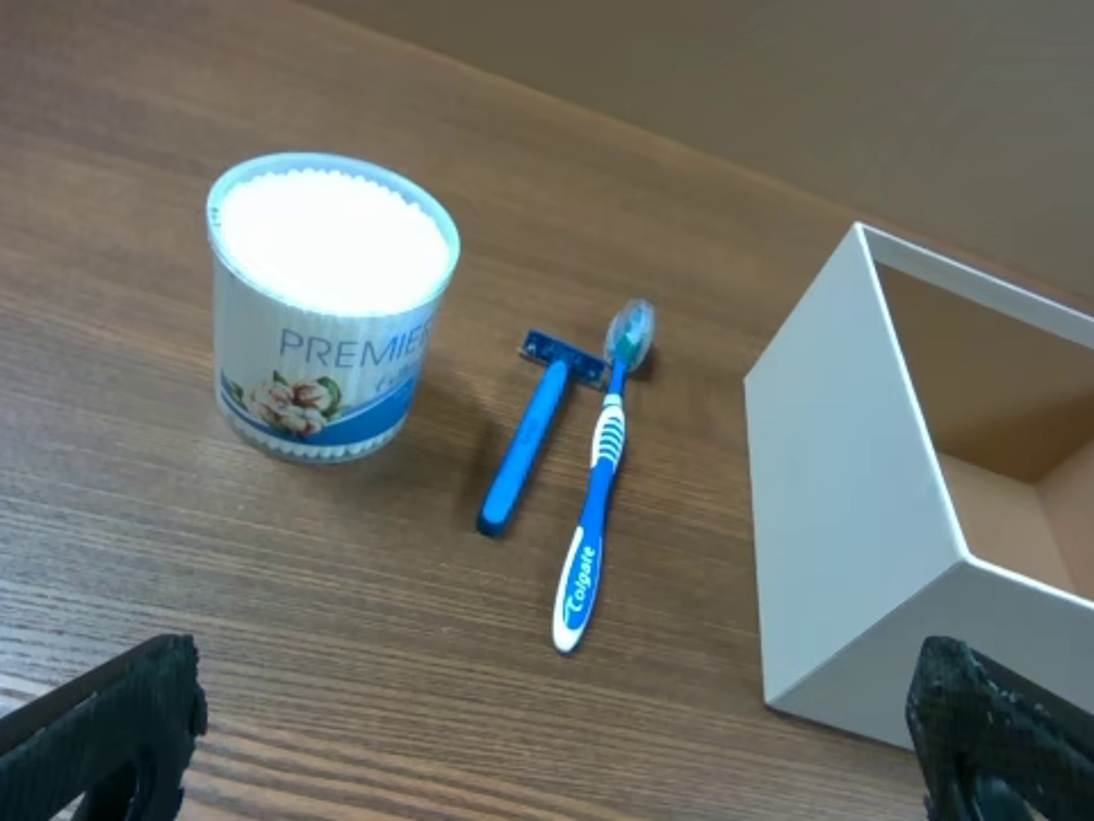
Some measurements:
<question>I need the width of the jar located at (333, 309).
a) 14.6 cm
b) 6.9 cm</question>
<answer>b</answer>
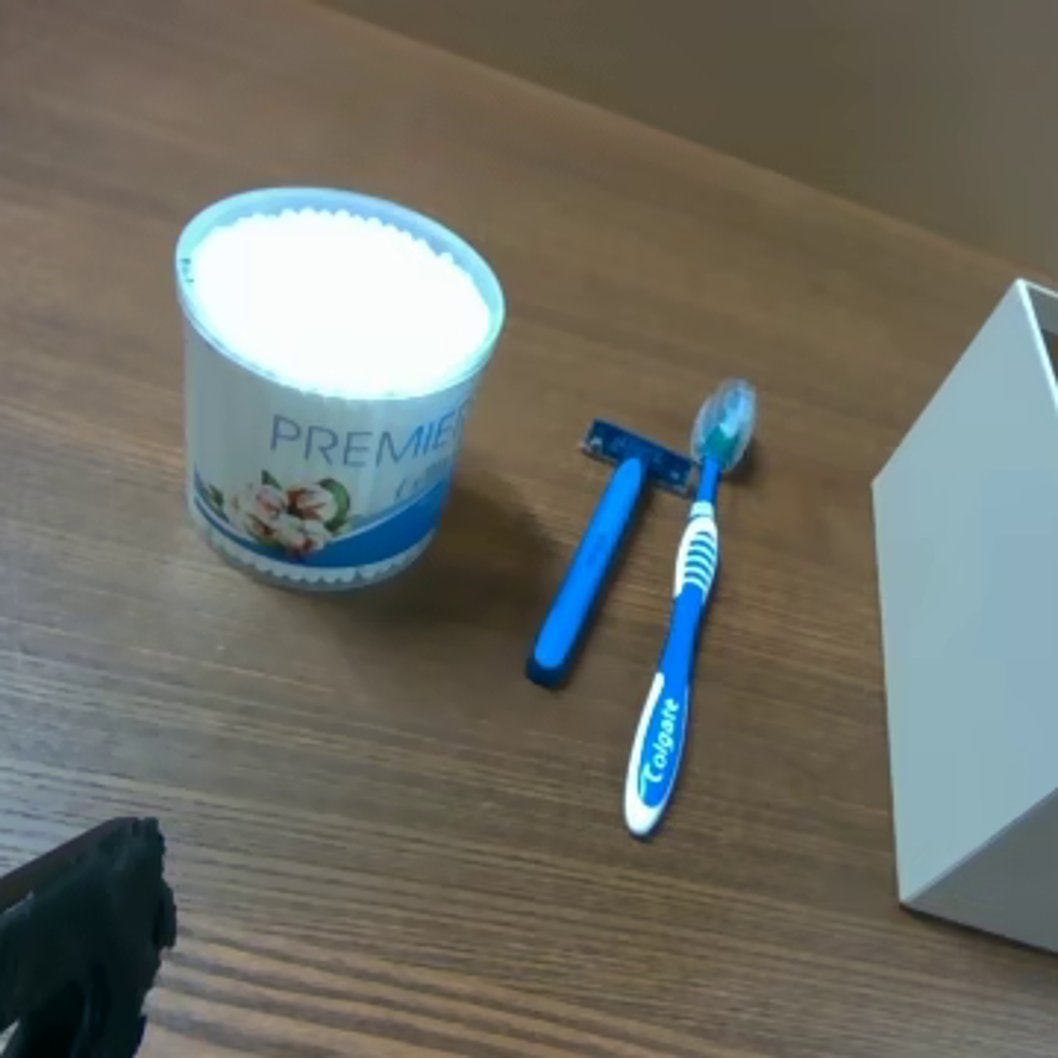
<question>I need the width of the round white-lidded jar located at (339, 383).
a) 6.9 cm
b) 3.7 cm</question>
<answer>a</answer>
